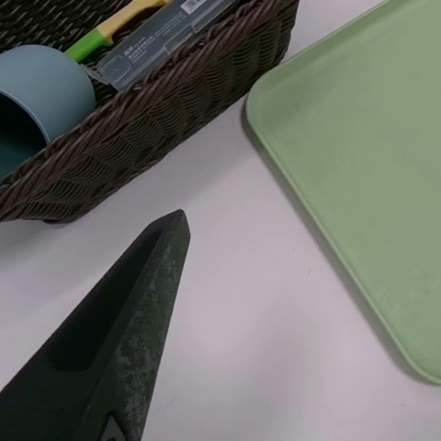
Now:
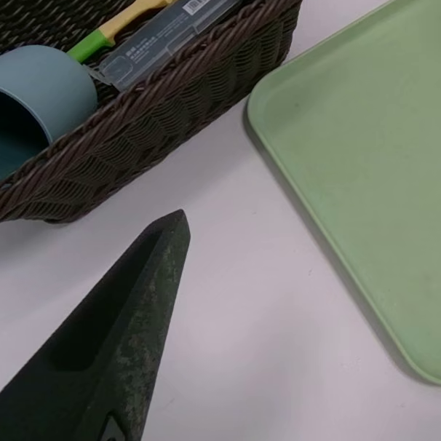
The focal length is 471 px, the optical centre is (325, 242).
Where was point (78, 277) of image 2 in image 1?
[77, 277]
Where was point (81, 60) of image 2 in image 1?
[79, 60]
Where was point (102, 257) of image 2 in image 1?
[101, 257]
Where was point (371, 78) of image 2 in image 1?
[370, 76]
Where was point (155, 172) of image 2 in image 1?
[153, 171]
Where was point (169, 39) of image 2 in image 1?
[167, 38]
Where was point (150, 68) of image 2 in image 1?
[148, 67]
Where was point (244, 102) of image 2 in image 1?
[243, 101]
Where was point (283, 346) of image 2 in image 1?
[282, 345]
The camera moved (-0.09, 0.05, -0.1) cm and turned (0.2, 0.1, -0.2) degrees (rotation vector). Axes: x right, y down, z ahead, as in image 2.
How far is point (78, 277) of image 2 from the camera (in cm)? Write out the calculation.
Match in image 1: (77, 277)
Lens distortion: small
Corrected for the turn = (77, 277) rotated by (-0.2, -0.1, 0.2) degrees = (76, 278)
Shift in x = 76 - 78 = -2 px, too small to triangulate
Depth by eye: about 35.1 cm
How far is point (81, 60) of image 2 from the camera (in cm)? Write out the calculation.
Match in image 1: (79, 60)
Lens distortion: small
Corrected for the turn = (79, 60) rotated by (-0.2, -0.1, 0.2) degrees = (79, 61)
Shift in x = 79 - 81 = -2 px, too small to triangulate
Depth by eye: about 38.2 cm
